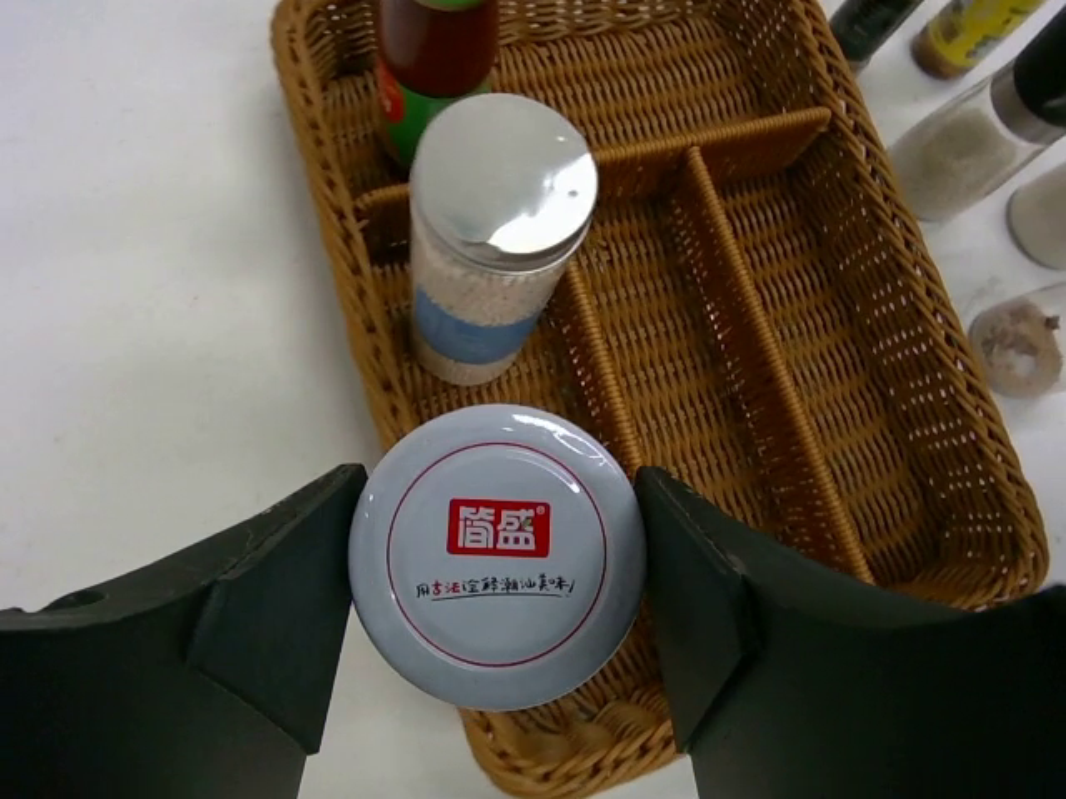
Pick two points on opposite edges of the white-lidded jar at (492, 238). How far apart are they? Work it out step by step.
Physical size ≈ 5.5 cm
Opposite edges: (412, 237), (580, 240)
Size in the image = √((580 - 412)² + (240 - 237)²) = 168 px
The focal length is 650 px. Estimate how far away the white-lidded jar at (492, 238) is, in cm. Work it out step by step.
Distance from the camera = focal length × physical size / size in the image = 650 × 5.5 / 168 = 21.3 cm
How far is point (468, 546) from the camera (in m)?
0.12
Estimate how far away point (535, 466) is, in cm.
12.9
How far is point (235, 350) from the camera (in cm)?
33.2
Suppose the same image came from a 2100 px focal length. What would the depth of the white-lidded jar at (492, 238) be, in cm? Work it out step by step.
Distance from the camera = focal length × physical size / size in the image = 2100 × 5.5 / 168 = 68.8 cm
